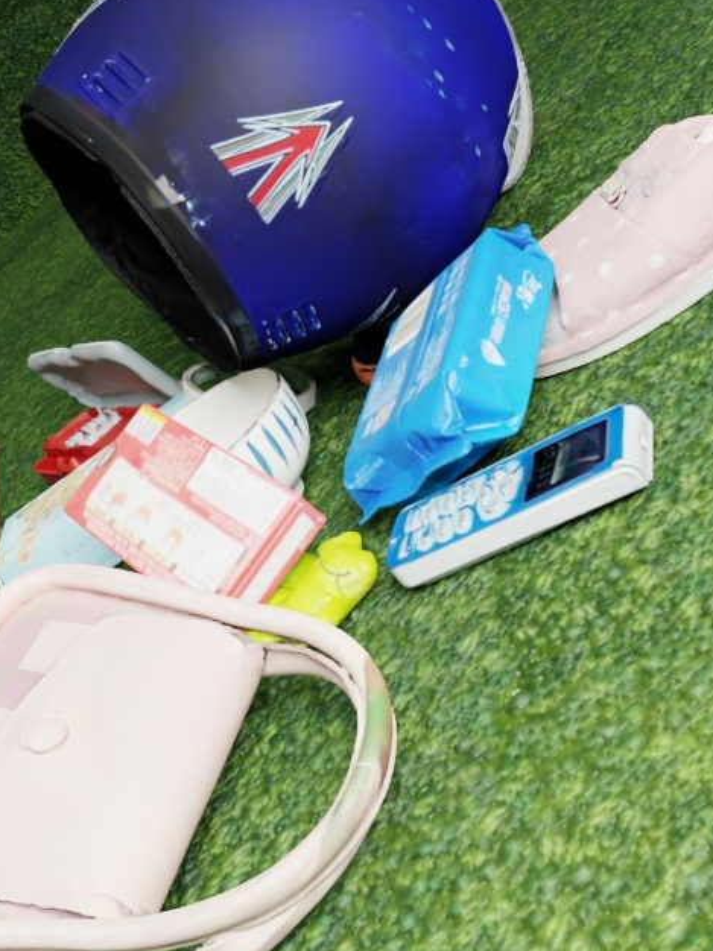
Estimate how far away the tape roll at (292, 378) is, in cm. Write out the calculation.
Opposite edges: (179, 380), (317, 391)
True size parallel to the image plane: about 8.9 cm
Apparent size = sqrt((317 - 179)^2 + (391 - 380)^2) = 138 px
Focal length: about 1390 px
Distance = focal length * true size / apparent size = 1390 * 8.9 / 138 = 89.6 cm
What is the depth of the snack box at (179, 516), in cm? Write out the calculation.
Opposite edges: (101, 461), (288, 572)
True size parallel to the image plane: about 11.0 cm
Apparent size = sqrt((288 - 101)^2 + (572 - 461)^2) = 217 px
Distance = focal length * true size / apparent size = 1390 * 11.0 / 217 = 70.5 cm
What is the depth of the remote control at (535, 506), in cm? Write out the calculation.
Opposite edges: (385, 560), (653, 436)
True size parallel to the image plane: about 12.9 cm
Apparent size = sqrt((653 - 385)^2 + (560 - 436)^2) = 295 px
Distance = focal length * true size / apparent size = 1390 * 12.9 / 295 = 60.8 cm
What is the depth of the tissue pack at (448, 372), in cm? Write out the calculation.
Opposite edges: (506, 230), (410, 501)
True size parallel to the image plane: about 14.1 cm
Apparent size = sqrt((506 - 410)^2 + (501 - 230)^2) = 288 px
Distance = focal length * true size / apparent size = 1390 * 14.1 / 288 = 68.1 cm
